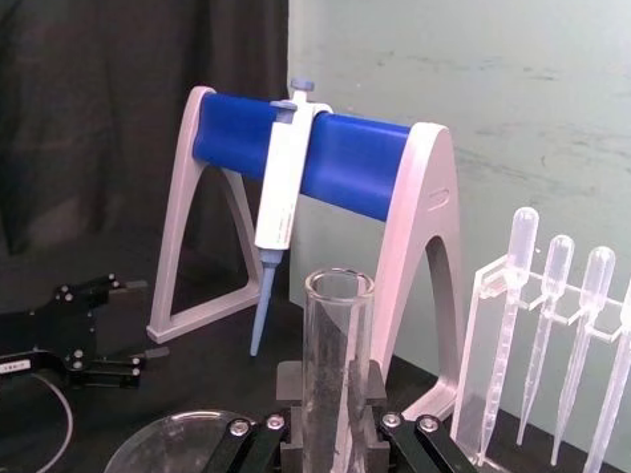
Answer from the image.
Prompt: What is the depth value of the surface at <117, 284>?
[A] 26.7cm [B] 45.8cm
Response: B

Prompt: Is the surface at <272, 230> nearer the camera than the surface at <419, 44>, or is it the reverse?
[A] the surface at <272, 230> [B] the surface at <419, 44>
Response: A

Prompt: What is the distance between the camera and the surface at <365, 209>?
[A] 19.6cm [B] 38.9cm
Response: B

